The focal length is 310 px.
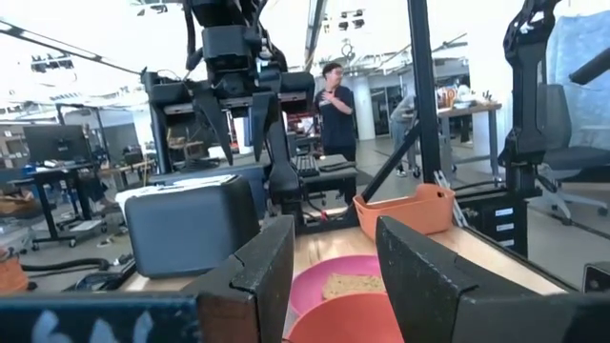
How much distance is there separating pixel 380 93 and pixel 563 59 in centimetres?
253.2

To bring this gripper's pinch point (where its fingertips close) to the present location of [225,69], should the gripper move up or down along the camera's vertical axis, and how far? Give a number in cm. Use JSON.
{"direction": "up", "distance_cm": 13.9}

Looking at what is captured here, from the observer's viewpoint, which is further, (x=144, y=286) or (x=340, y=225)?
(x=340, y=225)

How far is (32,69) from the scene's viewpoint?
4.539 meters

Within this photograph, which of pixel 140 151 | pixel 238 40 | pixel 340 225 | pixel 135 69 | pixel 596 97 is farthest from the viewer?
pixel 140 151

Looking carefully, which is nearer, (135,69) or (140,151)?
(135,69)

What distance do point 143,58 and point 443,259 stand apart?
5.159m

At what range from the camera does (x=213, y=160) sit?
1.306m

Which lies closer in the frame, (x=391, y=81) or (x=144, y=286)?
(x=144, y=286)

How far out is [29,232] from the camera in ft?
12.299

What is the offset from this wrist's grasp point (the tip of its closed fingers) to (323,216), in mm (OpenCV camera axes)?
(30, 88, 682)

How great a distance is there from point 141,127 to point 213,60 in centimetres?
535.8

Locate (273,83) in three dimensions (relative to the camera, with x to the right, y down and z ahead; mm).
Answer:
(-41, -107, 362)

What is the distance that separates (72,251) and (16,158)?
1629 mm

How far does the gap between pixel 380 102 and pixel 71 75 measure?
4870mm

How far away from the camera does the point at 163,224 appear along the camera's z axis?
59.2 centimetres

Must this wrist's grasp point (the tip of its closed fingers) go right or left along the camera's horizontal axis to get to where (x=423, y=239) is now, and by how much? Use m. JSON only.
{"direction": "right", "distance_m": 0.022}

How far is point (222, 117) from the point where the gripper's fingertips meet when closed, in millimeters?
273

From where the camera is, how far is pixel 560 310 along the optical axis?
0.038m

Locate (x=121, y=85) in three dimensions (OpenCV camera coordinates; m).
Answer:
(-2.921, -1.405, 4.804)

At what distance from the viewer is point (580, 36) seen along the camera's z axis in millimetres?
2988

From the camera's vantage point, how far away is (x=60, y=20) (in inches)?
132.13

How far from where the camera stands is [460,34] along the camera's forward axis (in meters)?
4.124

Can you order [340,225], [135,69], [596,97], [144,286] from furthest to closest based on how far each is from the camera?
[135,69]
[596,97]
[340,225]
[144,286]

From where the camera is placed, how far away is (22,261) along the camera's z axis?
331.5 cm

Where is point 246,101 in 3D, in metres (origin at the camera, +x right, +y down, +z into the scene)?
(-0.074, -0.088, 0.372)

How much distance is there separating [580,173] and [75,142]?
223.64 inches
